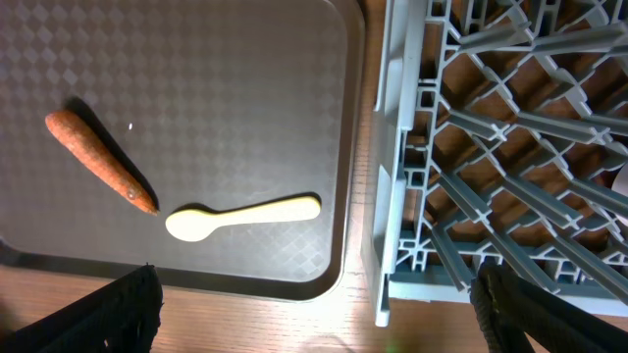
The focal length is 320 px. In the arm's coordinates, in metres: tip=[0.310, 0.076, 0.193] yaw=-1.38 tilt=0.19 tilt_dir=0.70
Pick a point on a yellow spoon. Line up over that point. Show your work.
Yellow spoon: pixel (190, 224)
Spot straight below the gripper: (332, 155)
Gap right in the picture ≈ -0.141 m
Gap up in the picture ≈ -0.073 m
Picture right, in the arm's axes = (cos(yaw), sin(yaw)) = (cos(-1.38), sin(-1.38)) = (0.190, -0.982)
Picture up, in the arm's axes = (-sin(yaw), cos(yaw)) = (0.982, 0.190)
Move = gap right * picture right + gap up * picture up = -0.141 * (0.190, -0.982) + (-0.073) * (0.982, 0.190) = (-0.098, 0.125) m
Goal = tip + move = (0.310, 0.076) + (-0.098, 0.125) = (0.212, 0.201) m
Length of the move = sqrt((-0.098)^2 + 0.125^2) = 0.159 m
Lined up before the move (within 0.02 m)? 0.159 >= 0.02, so no
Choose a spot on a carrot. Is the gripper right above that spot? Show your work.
Carrot: pixel (69, 127)
Spot straight below the gripper: (332, 155)
Gap right in the picture ≈ -0.235 m
Gap up in the picture ≈ 0.025 m
Picture right, in the arm's axes = (cos(yaw), sin(yaw)) = (cos(-1.38), sin(-1.38)) = (0.190, -0.982)
Picture up, in the arm's axes = (-sin(yaw), cos(yaw)) = (0.982, 0.190)
Move = gap right * picture right + gap up * picture up = -0.235 * (0.190, -0.982) + 0.025 * (0.982, 0.190) = (-0.020, 0.236) m
Goal = tip + move = (0.310, 0.076) + (-0.020, 0.236) = (0.290, 0.312) m
Length of the move = sqrt((-0.020)^2 + 0.236^2) = 0.237 m
Lined up (within 0.02 m)? 0.237 >= 0.02, so no
